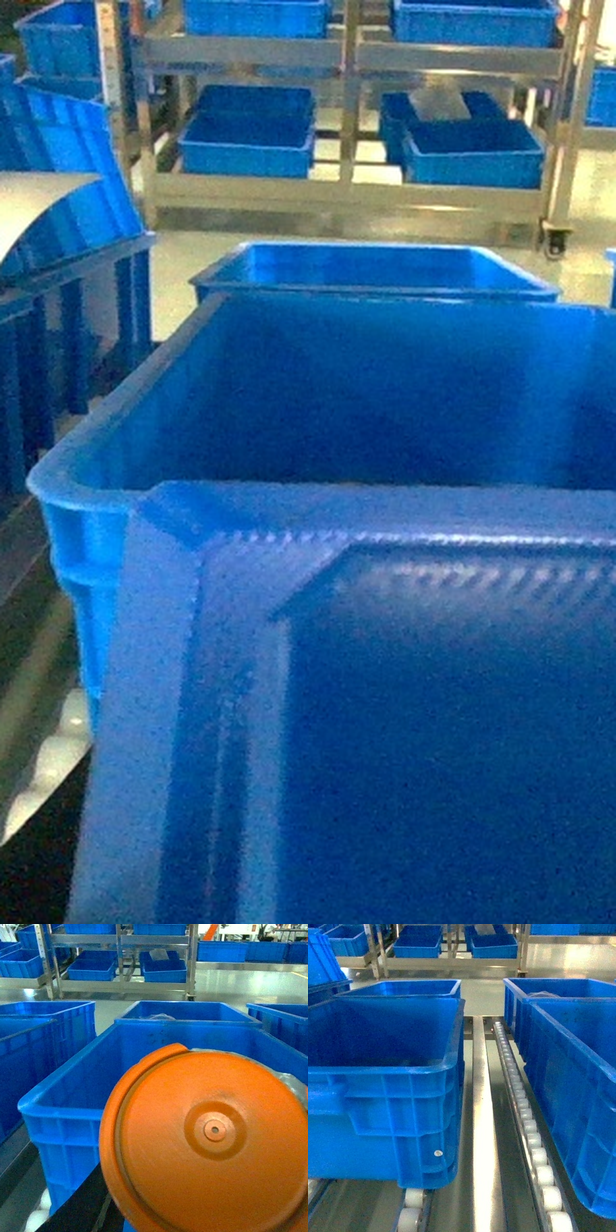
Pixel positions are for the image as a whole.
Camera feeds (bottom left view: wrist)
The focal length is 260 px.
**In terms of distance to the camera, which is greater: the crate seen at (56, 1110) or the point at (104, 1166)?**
Depth comparison of the crate seen at (56, 1110) and the point at (104, 1166): the farther is the crate seen at (56, 1110).

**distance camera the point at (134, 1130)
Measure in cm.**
The z-distance from the camera to the point at (134, 1130) is 6.4 centimetres.

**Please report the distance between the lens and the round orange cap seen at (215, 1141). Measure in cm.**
The z-distance from the camera to the round orange cap seen at (215, 1141) is 6.3 centimetres.

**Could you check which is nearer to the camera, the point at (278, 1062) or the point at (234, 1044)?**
Of the point at (278, 1062) and the point at (234, 1044), the camera is closer to the point at (278, 1062).

